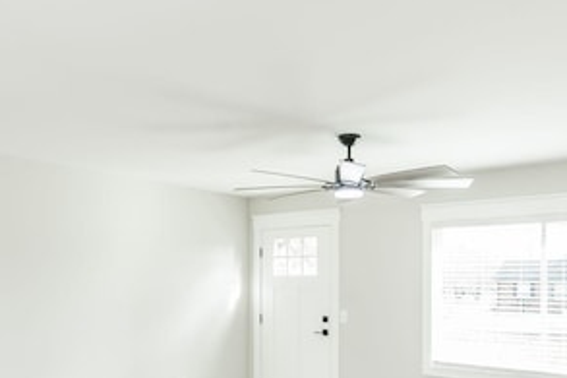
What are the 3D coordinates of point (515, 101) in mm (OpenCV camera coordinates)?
(1245, -445, 3347)

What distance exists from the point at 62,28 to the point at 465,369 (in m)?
4.42

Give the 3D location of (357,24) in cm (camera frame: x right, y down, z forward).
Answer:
(27, -60, 233)

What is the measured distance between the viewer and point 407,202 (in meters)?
5.72

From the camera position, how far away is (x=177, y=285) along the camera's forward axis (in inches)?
228

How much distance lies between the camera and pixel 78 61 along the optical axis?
8.57ft

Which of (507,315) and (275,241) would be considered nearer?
(507,315)

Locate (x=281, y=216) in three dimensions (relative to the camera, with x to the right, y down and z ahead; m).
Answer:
(-0.04, 0.33, 6.59)

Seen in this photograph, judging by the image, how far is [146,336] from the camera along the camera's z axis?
213 inches

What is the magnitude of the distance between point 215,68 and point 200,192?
3591 millimetres

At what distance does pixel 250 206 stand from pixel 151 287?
176 centimetres

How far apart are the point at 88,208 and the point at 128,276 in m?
0.76

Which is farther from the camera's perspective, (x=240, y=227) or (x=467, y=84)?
(x=240, y=227)

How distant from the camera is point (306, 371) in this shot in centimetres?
618

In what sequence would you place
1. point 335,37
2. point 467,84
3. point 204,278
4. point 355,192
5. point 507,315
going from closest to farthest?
1. point 335,37
2. point 467,84
3. point 355,192
4. point 507,315
5. point 204,278

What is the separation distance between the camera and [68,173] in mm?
4873

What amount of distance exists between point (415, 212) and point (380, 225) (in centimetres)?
38

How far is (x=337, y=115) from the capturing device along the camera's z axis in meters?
3.51

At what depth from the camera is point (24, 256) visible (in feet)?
14.6

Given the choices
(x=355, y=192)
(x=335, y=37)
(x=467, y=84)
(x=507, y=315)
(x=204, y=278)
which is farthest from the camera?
(x=204, y=278)

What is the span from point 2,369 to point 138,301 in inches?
57.6

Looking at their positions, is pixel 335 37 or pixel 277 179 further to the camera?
pixel 277 179

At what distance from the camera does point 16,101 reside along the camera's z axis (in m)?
3.17
